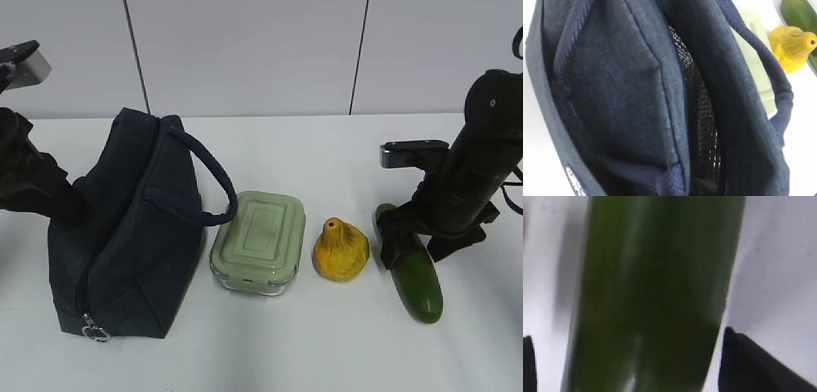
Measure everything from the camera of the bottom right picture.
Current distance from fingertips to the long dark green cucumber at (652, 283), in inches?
1.5 inches
